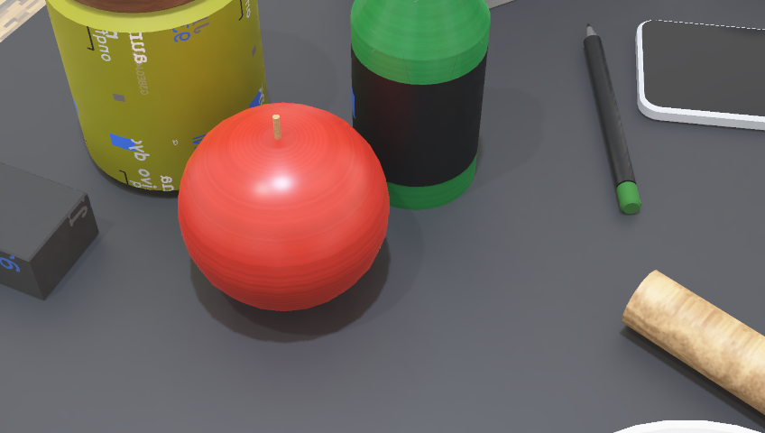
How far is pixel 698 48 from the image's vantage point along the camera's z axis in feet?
1.730

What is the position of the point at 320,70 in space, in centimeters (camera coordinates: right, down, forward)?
(-3.1, -7.2, 52.7)

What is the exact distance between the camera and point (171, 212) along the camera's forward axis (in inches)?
18.29

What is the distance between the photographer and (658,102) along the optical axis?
0.501 metres

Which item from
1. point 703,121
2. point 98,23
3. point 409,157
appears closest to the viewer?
point 98,23

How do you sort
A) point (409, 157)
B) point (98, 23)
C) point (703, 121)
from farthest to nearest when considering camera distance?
point (703, 121), point (409, 157), point (98, 23)

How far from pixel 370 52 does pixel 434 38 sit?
2.6 centimetres

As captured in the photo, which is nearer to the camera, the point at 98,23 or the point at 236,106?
the point at 98,23

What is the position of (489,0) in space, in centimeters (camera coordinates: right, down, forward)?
(5.6, -11.3, 55.5)

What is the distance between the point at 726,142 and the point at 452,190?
0.135m

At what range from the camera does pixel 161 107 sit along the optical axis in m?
0.429

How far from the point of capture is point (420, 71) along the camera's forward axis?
40.7 cm

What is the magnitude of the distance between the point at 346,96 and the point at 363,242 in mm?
138

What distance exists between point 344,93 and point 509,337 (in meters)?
0.159

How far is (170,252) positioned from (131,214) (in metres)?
0.029

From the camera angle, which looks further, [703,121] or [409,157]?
[703,121]

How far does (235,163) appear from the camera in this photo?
0.383 m

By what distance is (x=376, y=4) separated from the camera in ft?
1.327

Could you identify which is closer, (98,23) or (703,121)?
(98,23)

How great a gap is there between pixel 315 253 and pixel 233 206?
0.034 m

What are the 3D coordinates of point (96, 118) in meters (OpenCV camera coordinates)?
(-0.119, -0.041, 0.443)

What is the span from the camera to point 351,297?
43.5 cm

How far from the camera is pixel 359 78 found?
0.428 metres
